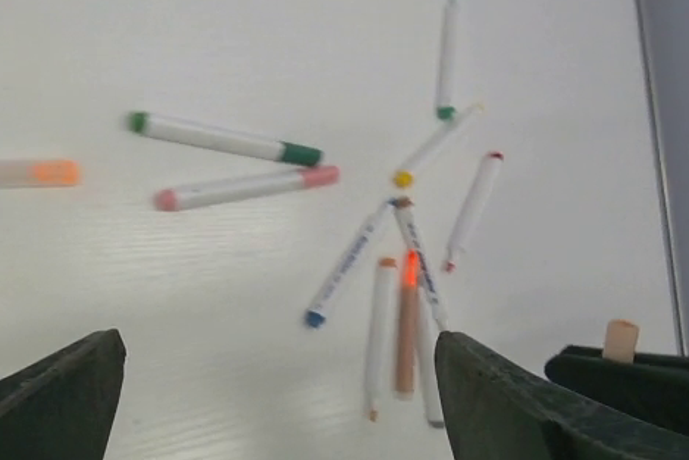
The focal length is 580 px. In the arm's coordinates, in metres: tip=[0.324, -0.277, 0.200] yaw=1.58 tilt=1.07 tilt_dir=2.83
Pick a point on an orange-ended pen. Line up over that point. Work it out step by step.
Orange-ended pen: at (409, 304)
Going straight down, the gripper lands at: (118, 341)
Gap right in the picture ≈ 0.204 m
Gap up in the picture ≈ 0.024 m
Picture right, in the arm's axes = (cos(yaw), sin(yaw)) = (cos(1.58), sin(1.58)) = (-0.009, 1.000)
Picture up, in the arm's axes = (-sin(yaw), cos(yaw)) = (-1.000, -0.009)
Move = gap right × picture right + gap up × picture up = 0.204 × (-0.009, 1.000) + 0.024 × (-1.000, -0.009) = (-0.026, 0.204) m
New position = tip + move = (0.324, -0.277) + (-0.026, 0.204) = (0.298, -0.073) m
Length of the move = √((-0.026)² + 0.204²) = 0.206 m
Already lined up (within 0.02 m)? 0.206 ≥ 0.02, so no
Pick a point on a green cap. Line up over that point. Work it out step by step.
Green cap: at (301, 155)
Going straight down, the gripper lands at: (118, 341)
Gap right in the picture ≈ 0.110 m
Gap up in the picture ≈ 0.118 m
Picture right, in the arm's axes = (cos(yaw), sin(yaw)) = (cos(1.58), sin(1.58)) = (-0.009, 1.000)
Picture up, in the arm's axes = (-sin(yaw), cos(yaw)) = (-1.000, -0.009)
Move = gap right × picture right + gap up × picture up = 0.110 × (-0.009, 1.000) + 0.118 × (-1.000, -0.009) = (-0.119, 0.109) m
New position = tip + move = (0.324, -0.277) + (-0.119, 0.109) = (0.205, -0.168) m
Length of the move = √((-0.119)² + 0.109²) = 0.161 m
Already lined up (within 0.02 m)? 0.161 ≥ 0.02, so no
